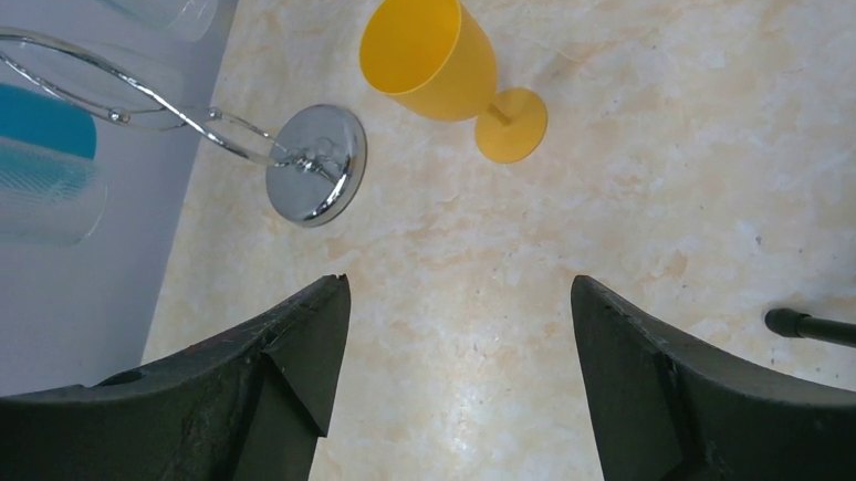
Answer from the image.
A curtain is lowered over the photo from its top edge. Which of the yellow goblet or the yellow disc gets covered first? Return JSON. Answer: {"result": "the yellow goblet"}
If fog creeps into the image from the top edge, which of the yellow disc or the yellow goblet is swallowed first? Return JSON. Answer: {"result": "the yellow goblet"}
